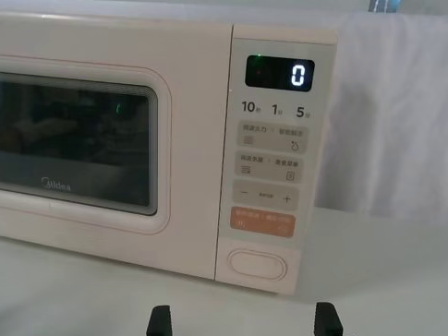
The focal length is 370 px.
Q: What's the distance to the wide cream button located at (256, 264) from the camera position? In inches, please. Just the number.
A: 13.8
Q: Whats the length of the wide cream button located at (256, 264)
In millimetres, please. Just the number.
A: 57
